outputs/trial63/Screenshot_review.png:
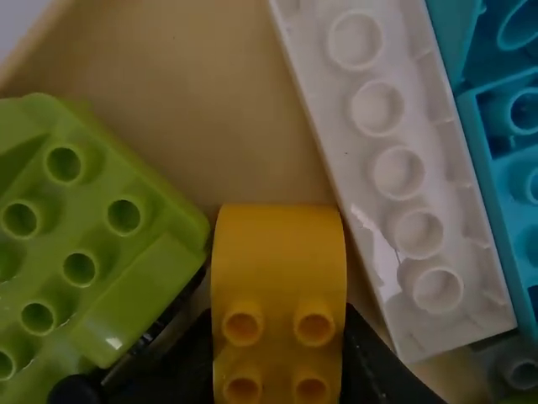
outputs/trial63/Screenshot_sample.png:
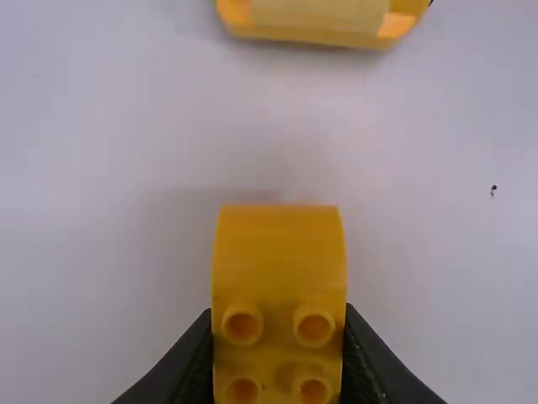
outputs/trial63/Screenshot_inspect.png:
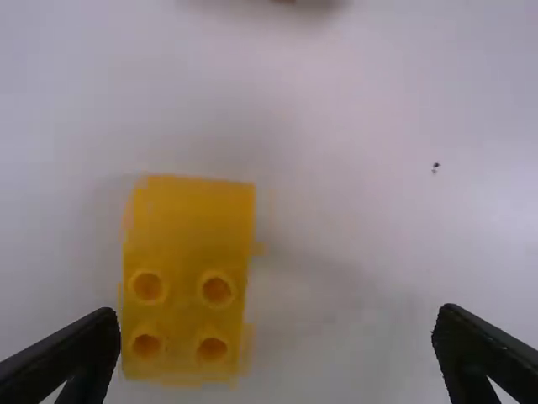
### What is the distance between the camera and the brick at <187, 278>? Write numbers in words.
Eight centimetres.

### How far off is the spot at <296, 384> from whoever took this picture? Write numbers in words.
Twelve centimetres.

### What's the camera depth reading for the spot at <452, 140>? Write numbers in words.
Ten centimetres.

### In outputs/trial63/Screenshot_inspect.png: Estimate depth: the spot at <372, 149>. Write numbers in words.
Ten centimetres.

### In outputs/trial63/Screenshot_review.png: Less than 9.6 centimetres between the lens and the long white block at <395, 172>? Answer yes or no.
Yes.

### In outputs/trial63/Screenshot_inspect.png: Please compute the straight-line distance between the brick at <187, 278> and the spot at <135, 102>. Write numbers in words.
Five centimetres.

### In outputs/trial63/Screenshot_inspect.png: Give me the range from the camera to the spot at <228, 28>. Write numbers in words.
Nine centimetres.

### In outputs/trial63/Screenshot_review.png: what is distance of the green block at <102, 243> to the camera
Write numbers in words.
Seven centimetres.

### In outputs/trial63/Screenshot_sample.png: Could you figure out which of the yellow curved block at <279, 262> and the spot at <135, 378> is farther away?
The spot at <135, 378>.

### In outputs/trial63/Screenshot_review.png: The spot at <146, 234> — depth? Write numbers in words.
Seven centimetres.

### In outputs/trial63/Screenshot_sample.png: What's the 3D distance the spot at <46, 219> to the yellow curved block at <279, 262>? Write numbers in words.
Nine centimetres.

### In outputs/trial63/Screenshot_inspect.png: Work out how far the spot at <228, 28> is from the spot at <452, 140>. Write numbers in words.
Eight centimetres.

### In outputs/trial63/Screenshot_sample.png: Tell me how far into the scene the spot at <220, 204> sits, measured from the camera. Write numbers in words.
Eleven centimetres.

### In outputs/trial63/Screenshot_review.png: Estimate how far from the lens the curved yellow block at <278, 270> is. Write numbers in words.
Eight centimetres.

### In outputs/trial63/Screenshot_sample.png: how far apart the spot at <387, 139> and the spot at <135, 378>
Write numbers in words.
Twelve centimetres.

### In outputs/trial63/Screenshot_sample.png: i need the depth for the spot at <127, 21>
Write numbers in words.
Ten centimetres.

